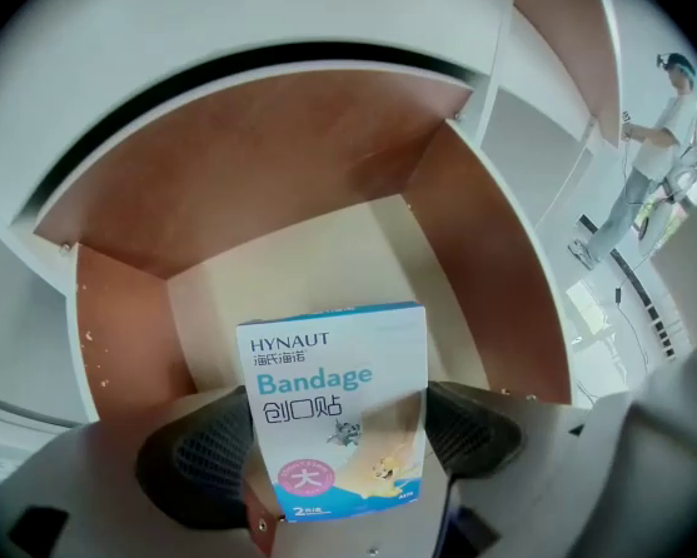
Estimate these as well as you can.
distance from camera to the open drawer at (496, 275)?
A) 12.8 cm
B) 8.1 cm
=> A
What depth would a depth sensor at the camera report for the surface at (506, 345)?
A) 13.3 cm
B) 2.7 cm
C) 6.0 cm
=> A
How far apart are the surface at (387, 309) and the open drawer at (496, 275) in real space, point to point?
A) 19.6 cm
B) 6.7 cm
C) 33.6 cm
D) 11.5 cm
=> D
